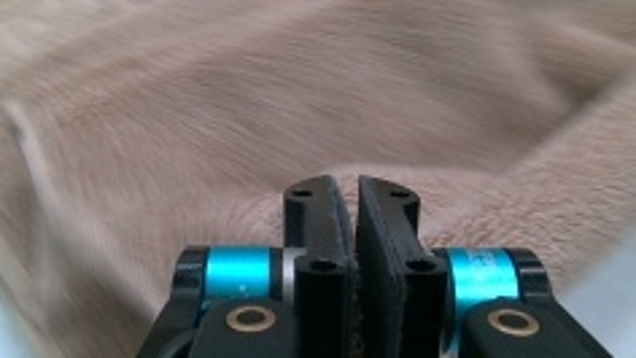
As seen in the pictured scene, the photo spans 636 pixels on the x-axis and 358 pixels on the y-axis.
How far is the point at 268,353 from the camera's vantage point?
0.215 ft

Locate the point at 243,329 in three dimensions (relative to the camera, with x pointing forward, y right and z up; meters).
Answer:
(0.070, -0.009, -0.018)

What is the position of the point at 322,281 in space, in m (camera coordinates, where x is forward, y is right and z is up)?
(0.080, 0.000, -0.014)

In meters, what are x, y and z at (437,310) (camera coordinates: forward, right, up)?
(0.080, 0.016, -0.018)

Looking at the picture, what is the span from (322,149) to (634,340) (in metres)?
0.115

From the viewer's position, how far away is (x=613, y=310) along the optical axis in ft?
0.608

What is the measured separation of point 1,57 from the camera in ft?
0.763

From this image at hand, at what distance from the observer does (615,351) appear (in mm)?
177

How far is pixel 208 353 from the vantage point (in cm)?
6.5

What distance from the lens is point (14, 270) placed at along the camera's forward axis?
17.5 cm

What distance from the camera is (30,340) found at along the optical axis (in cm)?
16.3

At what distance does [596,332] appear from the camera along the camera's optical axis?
18.0 centimetres

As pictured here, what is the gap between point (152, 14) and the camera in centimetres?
25.4
